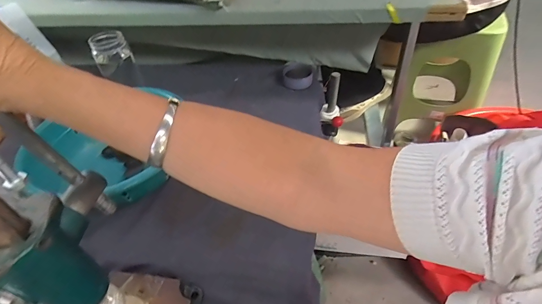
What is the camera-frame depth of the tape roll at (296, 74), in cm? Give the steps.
Opposite edges: (282, 75), (313, 75)
Real span across the line of sight ≈ 7.1 cm
Span in pixels = 313 - 282 = 31 px
Focal length ≈ 300 px
Depth = focal length * real span / span in pixels = 300 * 7.1 / 31 = 68.7 cm
